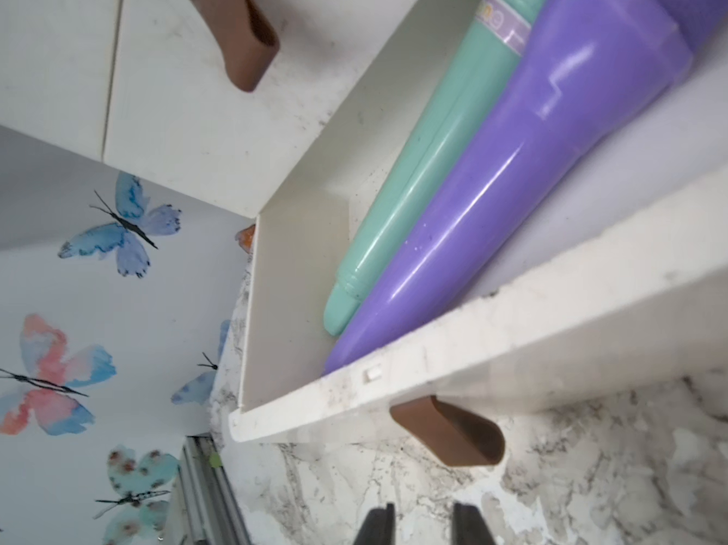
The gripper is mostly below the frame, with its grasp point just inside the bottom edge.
To line the hand up with the purple microphone at (508, 196), how far left or right, and how far up or down? Report lengths in inches. Reply in plain English. Move 1.3 inches right and 2.6 inches up to align with the purple microphone at (508, 196).
How much more must the gripper move forward for its fingers to be level with the purple microphone at (508, 196)? Report lengths in inches. Reply in plain English. 3.0 inches forward.
